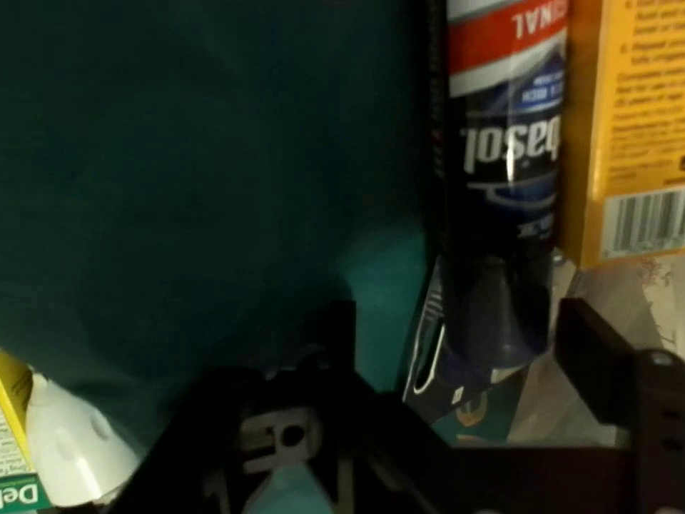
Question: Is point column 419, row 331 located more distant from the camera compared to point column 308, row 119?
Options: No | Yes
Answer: Yes

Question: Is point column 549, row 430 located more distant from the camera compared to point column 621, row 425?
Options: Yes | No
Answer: Yes

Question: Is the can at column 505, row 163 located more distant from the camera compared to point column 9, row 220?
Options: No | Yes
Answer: Yes

